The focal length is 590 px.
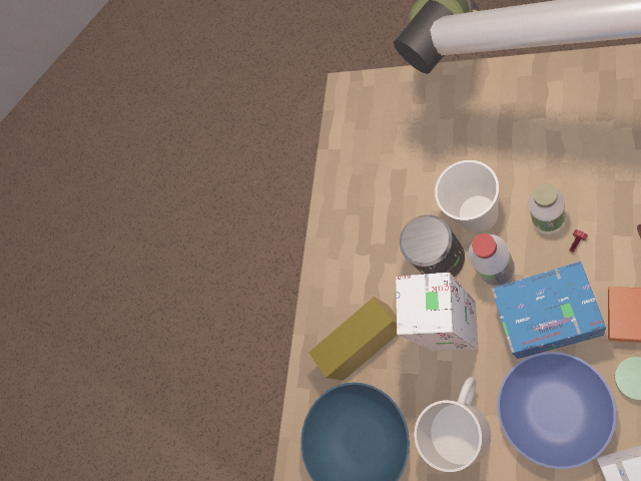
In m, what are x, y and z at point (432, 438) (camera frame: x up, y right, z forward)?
(-0.281, 0.159, 0.823)

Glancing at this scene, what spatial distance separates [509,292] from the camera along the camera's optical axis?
75.9 cm

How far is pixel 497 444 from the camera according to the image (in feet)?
2.592

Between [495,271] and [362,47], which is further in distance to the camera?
[362,47]

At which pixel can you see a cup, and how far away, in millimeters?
(469, 194), 888 millimeters

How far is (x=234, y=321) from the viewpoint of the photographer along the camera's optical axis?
1.971 metres

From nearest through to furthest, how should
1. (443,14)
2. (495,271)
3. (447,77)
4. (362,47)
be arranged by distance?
(443,14) → (495,271) → (447,77) → (362,47)

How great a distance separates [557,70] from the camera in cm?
90.0

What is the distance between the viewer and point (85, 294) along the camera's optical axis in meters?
2.257

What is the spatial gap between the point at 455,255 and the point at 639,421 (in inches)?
12.53

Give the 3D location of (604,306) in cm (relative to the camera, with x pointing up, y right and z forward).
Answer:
(-9.0, 39.0, 78.2)

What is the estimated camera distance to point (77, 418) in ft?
6.940

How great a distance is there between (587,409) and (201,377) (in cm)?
143.7

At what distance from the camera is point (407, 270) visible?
91.0 centimetres

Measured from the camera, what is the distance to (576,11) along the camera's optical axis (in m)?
0.520

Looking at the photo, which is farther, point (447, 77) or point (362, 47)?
point (362, 47)

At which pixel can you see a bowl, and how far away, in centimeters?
(355,441), 86.6 centimeters

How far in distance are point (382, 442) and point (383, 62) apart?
1485 millimetres

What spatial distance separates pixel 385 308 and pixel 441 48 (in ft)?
1.246
